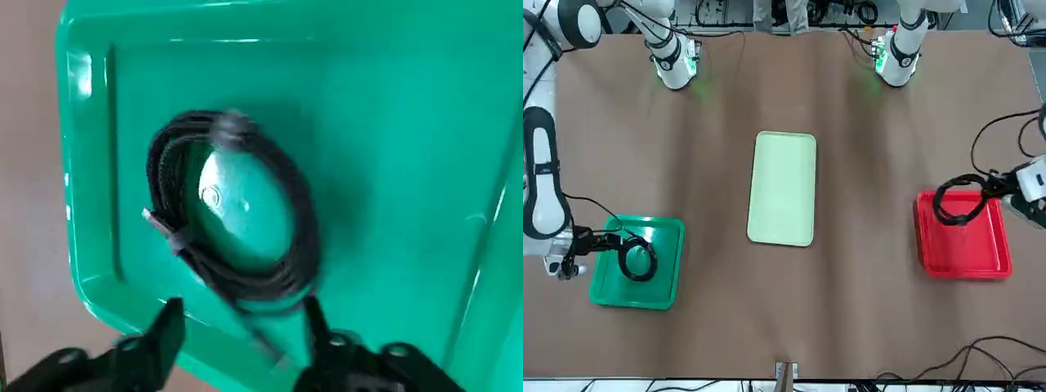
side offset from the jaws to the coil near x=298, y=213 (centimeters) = right: 2.8
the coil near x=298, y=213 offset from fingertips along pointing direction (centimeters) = 2.5
